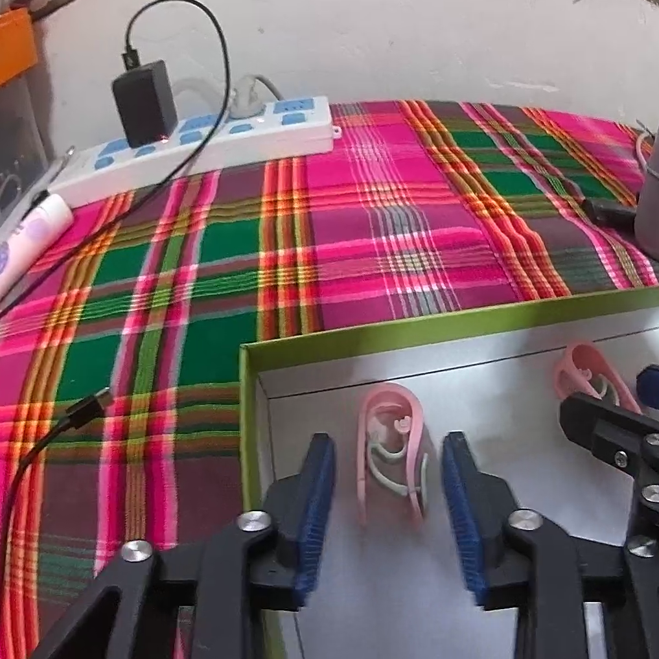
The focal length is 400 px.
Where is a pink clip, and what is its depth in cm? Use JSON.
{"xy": [389, 398], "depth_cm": 13.6}
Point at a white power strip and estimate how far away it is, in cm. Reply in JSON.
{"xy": [288, 128], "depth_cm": 25.7}
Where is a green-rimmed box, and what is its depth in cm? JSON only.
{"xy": [389, 655], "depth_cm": 9.7}
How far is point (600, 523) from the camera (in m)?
0.124
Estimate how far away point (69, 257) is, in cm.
20.5
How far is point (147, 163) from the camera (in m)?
0.243
